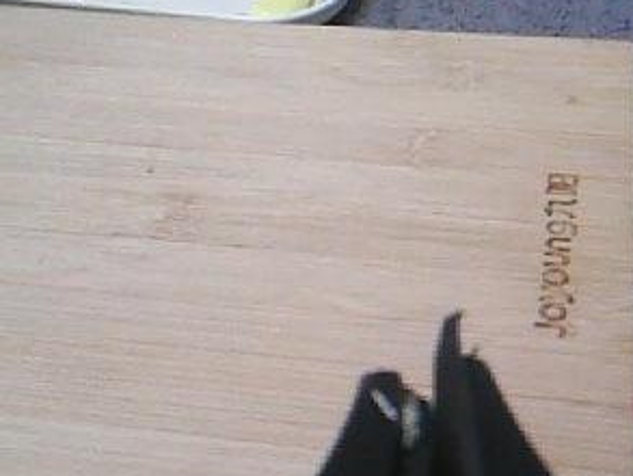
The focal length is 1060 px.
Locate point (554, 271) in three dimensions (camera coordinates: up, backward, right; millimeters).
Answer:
(-10, -303, 68)

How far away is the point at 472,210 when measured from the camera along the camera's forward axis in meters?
0.33

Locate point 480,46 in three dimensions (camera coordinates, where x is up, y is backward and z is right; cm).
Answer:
(7.2, -39.6, 6.2)

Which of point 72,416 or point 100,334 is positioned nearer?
point 72,416

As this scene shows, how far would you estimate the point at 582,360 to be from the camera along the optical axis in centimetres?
27.8

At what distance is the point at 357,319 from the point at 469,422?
199 mm

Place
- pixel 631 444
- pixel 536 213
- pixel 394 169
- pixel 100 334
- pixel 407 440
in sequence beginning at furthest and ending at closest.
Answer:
pixel 394 169 > pixel 536 213 > pixel 100 334 > pixel 631 444 > pixel 407 440

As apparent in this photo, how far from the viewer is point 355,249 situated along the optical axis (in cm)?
31.8

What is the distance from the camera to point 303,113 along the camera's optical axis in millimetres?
372

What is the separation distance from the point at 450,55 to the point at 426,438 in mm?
312

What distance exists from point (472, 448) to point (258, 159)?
0.878ft

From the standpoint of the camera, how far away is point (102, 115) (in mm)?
381

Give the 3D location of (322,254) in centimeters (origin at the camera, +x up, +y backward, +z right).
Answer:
(-0.5, -31.7, 0.2)

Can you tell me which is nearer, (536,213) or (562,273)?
(562,273)

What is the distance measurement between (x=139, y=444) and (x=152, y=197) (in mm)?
96

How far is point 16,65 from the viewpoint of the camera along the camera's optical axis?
16.13 inches

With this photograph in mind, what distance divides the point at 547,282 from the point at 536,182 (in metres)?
0.04

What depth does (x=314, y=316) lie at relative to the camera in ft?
0.98

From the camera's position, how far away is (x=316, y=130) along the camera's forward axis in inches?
14.34

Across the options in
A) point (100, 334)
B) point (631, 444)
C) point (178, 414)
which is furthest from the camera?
point (100, 334)

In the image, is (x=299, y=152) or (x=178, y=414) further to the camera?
(x=299, y=152)

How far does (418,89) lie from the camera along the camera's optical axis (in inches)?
14.90

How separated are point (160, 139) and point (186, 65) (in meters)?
0.04
